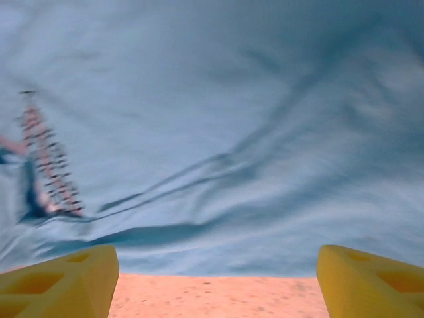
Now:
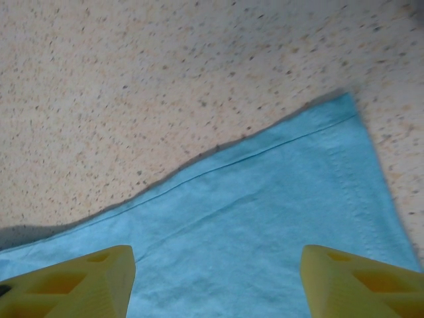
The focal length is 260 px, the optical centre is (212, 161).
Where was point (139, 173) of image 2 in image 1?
out of view
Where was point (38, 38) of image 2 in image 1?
out of view
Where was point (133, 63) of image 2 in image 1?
out of view
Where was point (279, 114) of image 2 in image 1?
out of view
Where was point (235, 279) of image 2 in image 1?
out of view
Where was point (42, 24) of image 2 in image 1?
out of view
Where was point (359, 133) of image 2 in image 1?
out of view
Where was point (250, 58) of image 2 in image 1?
out of view
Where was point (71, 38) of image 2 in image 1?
out of view
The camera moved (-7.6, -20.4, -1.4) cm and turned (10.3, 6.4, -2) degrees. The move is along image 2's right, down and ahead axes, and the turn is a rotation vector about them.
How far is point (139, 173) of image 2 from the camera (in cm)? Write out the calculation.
In image 1: out of view, so can't triangulate
Estimated depth ~ 21.1 cm
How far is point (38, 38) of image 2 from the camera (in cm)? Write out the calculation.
In image 1: out of view, so can't triangulate
Estimated depth ~ 23.9 cm
